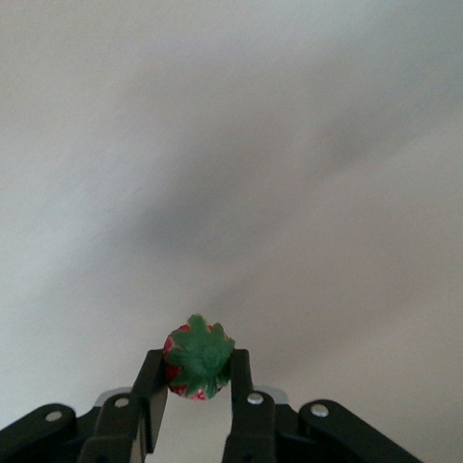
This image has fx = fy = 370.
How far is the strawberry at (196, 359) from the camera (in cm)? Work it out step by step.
Actual span ~ 3.2 cm
Endpoints: (190, 399), (203, 319)
Apparent span = sqrt((203 - 190)**2 + (399 - 319)**2) = 81 px
Depth = focal length * actual span / apparent span = 370 * 3.2 / 81 = 14.6 cm
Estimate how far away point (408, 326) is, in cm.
31.1
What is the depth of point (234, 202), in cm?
27.1
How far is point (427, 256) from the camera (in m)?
0.278
